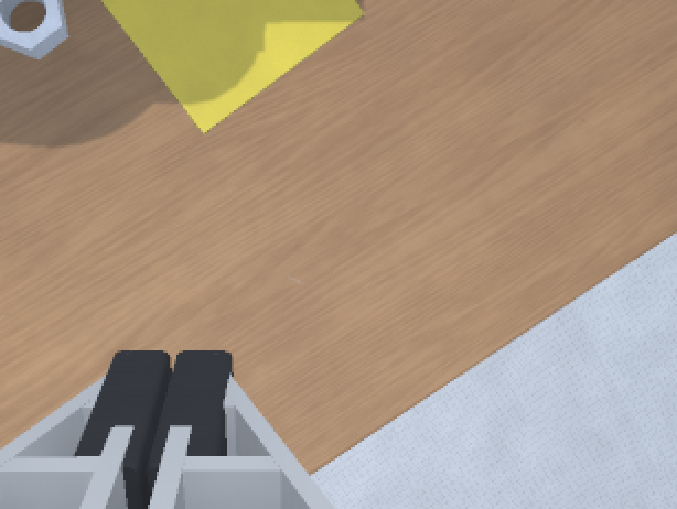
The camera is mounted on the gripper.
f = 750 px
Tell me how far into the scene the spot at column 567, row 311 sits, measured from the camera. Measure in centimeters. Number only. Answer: 129.4
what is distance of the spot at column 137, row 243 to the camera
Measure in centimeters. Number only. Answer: 37.4
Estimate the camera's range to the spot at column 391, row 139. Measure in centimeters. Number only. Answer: 39.7
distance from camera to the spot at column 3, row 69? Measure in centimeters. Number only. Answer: 36.7
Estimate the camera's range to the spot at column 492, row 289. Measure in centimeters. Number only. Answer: 40.3
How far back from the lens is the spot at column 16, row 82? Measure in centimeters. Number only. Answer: 36.8
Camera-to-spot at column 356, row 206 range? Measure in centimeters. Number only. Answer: 39.3
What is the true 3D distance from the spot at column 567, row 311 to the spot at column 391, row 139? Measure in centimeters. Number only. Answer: 98.2
